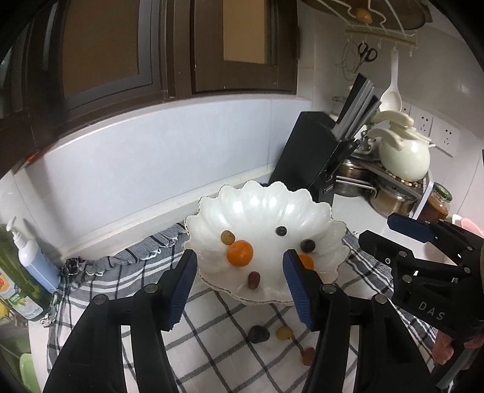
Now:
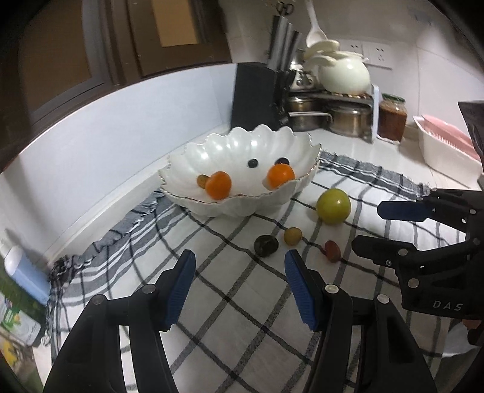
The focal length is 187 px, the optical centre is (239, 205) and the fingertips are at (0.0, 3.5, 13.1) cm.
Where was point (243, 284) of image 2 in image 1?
[228, 357]
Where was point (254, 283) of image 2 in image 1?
[237, 359]
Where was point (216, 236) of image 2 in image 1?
[221, 305]
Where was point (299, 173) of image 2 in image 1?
[319, 265]
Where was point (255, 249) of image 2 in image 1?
[248, 334]
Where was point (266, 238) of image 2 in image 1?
[260, 328]
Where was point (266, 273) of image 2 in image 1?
[250, 355]
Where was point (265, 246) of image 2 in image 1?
[258, 336]
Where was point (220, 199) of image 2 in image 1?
[237, 267]
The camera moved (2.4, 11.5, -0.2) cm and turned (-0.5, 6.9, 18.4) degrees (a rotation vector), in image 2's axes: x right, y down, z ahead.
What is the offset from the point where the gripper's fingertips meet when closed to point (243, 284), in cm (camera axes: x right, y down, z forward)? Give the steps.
Same point in image 1: (228, 357)
Lens distortion: too large to triangulate
Estimated depth ≈ 19.5 cm
Right of the camera ≈ 0.4 cm
Down from the camera ≈ 8.8 cm
From the fingertips = (right, down, depth) - fingertips = (0.4, 8.8, 19.5) - (0.0, 3.5, 13.1) = (0.4, 5.3, 6.4) cm
Between the fingers? no
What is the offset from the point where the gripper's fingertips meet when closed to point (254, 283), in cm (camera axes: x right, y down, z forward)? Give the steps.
Same point in image 1: (237, 359)
Lens distortion: too large to triangulate
Estimated depth ≈ 19.4 cm
Right of the camera ≈ 1.6 cm
Down from the camera ≈ 8.7 cm
From the fingertips = (right, down, depth) - fingertips = (1.6, 8.7, 19.4) - (0.0, 3.5, 13.1) = (1.6, 5.2, 6.3) cm
Between the fingers? no
